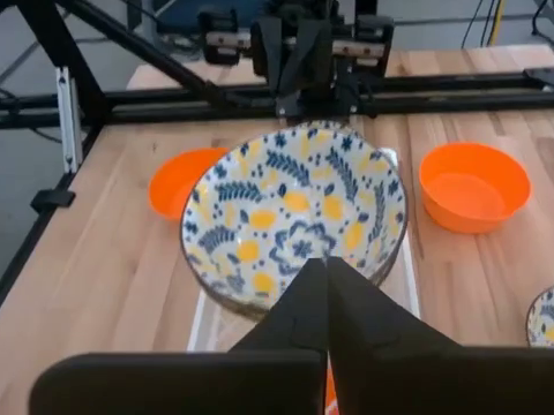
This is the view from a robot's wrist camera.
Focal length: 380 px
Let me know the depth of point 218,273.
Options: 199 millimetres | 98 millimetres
199 millimetres
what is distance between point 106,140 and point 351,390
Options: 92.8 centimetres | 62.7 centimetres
62.7 centimetres
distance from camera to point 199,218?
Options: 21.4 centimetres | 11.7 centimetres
21.4 centimetres
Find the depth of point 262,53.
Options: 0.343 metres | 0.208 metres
0.343 metres
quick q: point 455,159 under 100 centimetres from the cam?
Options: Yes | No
Yes
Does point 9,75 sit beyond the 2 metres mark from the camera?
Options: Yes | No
Yes
